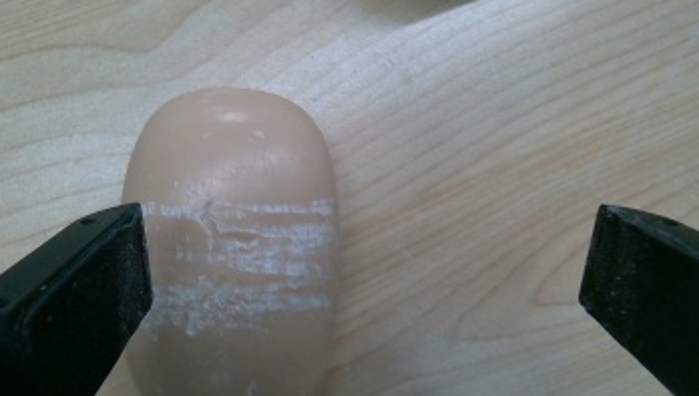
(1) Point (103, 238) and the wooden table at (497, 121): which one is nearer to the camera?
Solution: point (103, 238)
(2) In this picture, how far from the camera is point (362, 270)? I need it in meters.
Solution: roughly 0.135 meters
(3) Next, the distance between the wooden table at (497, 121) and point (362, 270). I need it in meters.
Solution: roughly 0.063 meters
